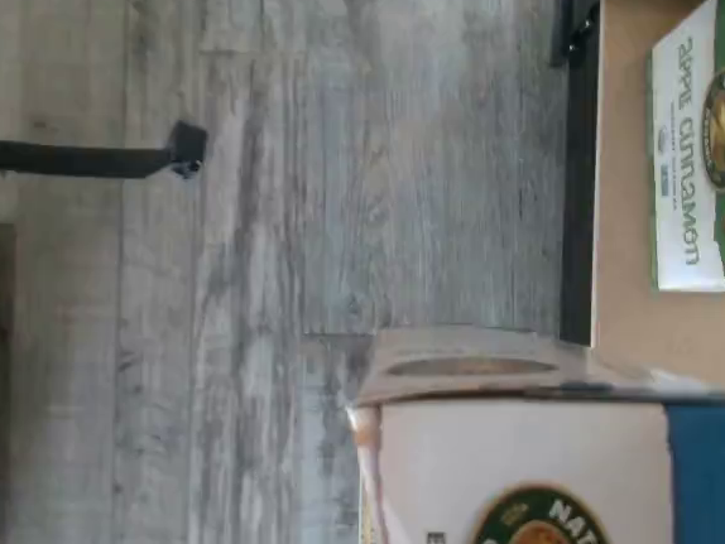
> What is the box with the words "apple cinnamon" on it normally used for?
Holding packaged food
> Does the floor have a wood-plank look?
Yes, the floor looks like greyish wood planks.
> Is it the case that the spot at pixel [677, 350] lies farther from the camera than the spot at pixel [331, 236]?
Nope.
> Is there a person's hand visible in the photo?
No, there is no hand in view.
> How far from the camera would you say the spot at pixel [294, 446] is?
Around 18.6 inches.
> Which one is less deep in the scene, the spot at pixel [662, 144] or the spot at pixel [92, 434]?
The spot at pixel [662, 144].
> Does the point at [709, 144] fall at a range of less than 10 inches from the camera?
Nope.
